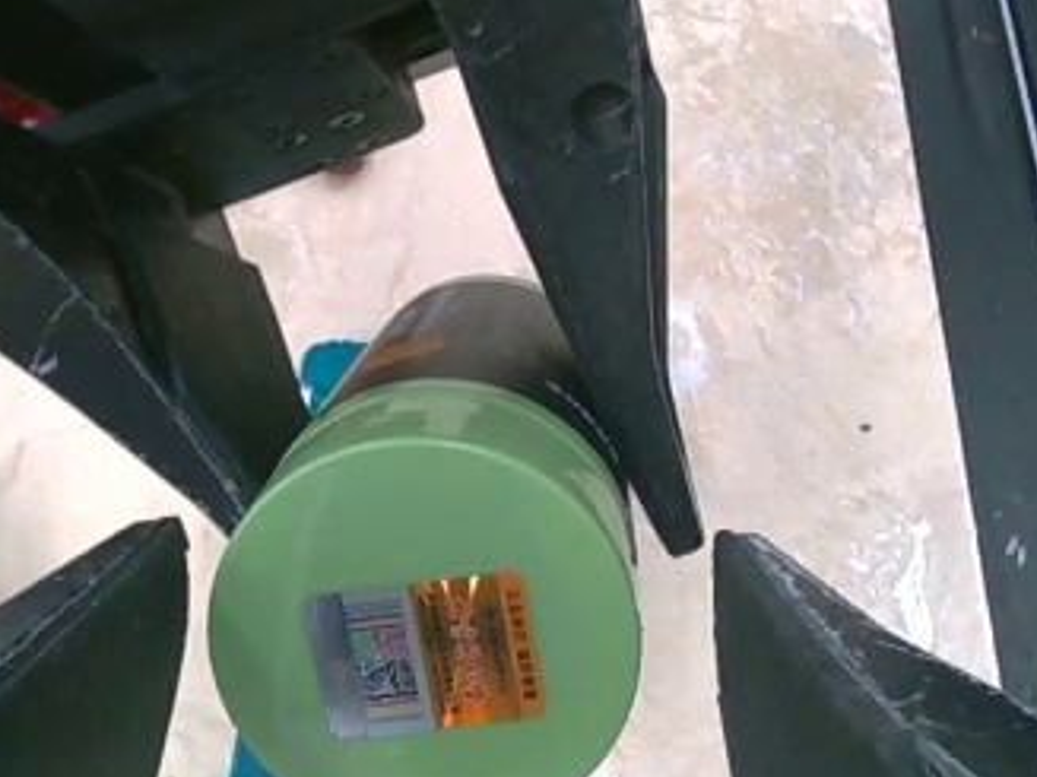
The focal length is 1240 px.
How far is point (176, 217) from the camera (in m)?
0.192
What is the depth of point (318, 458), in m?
0.136
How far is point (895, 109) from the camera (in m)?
0.411
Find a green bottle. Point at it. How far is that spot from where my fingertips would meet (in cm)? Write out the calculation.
Where the fingertips would meet: pixel (446, 566), depth ≈ 14.8 cm
Green bottle: pixel (426, 635), depth ≈ 13.9 cm
Forward = object depth - fingertip depth = 13.9 - 14.8 = -0.9 cm
Right of the fingertips ≈ -0.2 cm
Down from the fingertips ≈ 0.6 cm
Total distance = sqrt(forward^2 + right^2 + down^2) = sqrt((-0.9)^2 + (-0.2)^2 + 0.6^2) = 1.1 cm
